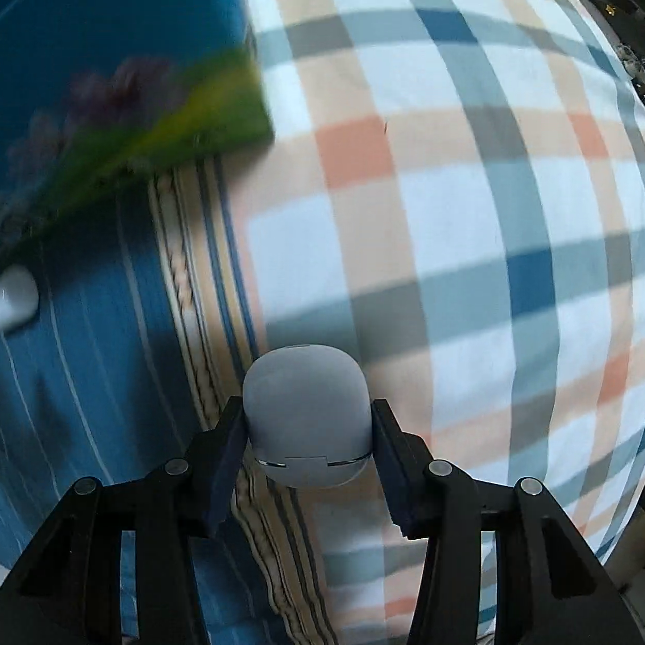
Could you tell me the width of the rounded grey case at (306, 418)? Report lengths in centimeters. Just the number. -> 4.1
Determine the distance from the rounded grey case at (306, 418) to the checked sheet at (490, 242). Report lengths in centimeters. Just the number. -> 11.1
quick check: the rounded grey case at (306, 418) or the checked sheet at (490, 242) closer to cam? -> rounded grey case
